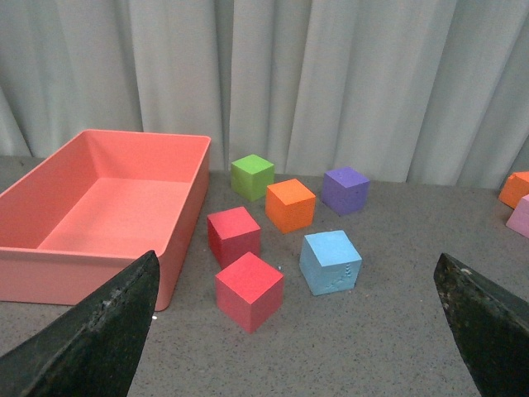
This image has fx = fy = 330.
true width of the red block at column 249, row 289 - 3.2 inches.
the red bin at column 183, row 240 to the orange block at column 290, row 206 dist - 6.8 inches.
